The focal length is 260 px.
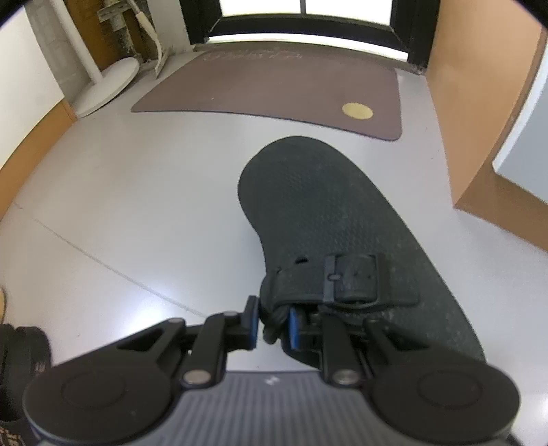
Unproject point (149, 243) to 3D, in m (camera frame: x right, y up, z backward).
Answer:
(-0.148, -0.001, -0.281)

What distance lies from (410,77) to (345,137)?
0.375m

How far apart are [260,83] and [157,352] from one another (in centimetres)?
52.4

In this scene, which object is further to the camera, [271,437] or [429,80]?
[429,80]

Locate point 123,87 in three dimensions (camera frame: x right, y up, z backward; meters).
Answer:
(-0.425, 0.443, -0.531)

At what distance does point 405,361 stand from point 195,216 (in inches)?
10.82

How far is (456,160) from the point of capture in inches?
10.92

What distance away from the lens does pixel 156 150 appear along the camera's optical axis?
372 millimetres

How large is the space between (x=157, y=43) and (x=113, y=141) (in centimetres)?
41.6

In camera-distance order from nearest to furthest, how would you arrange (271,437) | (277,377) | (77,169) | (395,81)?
(271,437)
(277,377)
(77,169)
(395,81)

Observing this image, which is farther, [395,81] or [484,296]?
[395,81]

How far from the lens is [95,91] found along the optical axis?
52.2 centimetres

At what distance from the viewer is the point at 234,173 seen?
1.064 feet

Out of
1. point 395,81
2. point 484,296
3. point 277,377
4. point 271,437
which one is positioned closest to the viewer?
point 271,437

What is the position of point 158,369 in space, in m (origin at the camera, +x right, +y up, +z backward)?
(-0.033, -0.036, -0.061)

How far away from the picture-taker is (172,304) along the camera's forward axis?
242 mm

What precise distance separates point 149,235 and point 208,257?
0.089 meters

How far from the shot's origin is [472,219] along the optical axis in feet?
0.860

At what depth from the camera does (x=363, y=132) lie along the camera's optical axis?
13.80 inches

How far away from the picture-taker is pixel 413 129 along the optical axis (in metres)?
0.357

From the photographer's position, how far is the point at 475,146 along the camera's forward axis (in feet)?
0.690

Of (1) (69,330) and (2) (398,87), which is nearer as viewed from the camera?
(1) (69,330)

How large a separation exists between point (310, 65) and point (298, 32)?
184 millimetres
